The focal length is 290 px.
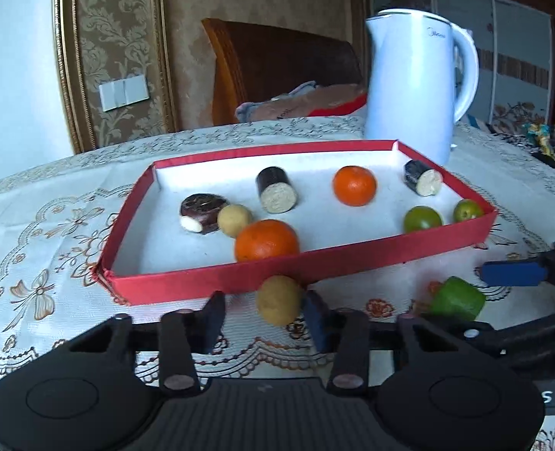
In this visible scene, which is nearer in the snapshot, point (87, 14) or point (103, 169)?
point (103, 169)

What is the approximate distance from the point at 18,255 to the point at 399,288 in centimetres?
36.5

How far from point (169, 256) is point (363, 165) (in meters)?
0.263

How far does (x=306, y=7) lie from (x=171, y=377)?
215.5 centimetres

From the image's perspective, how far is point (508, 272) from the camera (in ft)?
0.518

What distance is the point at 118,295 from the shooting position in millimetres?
158

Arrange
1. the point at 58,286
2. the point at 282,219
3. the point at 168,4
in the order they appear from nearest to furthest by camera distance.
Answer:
the point at 58,286, the point at 282,219, the point at 168,4

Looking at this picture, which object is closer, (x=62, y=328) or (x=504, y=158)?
(x=62, y=328)

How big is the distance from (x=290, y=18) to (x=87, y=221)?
177.2 cm

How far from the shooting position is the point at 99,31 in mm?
601

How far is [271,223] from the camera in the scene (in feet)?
0.621

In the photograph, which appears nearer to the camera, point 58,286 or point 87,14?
point 58,286

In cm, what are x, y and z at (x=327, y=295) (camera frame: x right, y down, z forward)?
(3.3, 4.6, 18.4)

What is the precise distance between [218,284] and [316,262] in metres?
0.062

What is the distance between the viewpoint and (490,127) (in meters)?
1.495

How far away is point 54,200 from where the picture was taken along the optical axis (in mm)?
319

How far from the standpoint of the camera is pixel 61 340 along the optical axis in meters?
0.141

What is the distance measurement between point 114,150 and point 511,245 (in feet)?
2.105

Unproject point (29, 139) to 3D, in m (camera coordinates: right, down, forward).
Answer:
(-0.724, -0.257, 0.578)

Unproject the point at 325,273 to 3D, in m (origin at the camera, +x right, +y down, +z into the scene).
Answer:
(0.032, 0.032, 0.189)

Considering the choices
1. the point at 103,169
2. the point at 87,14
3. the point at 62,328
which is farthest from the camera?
the point at 87,14

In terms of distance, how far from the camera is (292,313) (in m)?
0.153

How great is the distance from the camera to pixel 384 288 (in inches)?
7.33
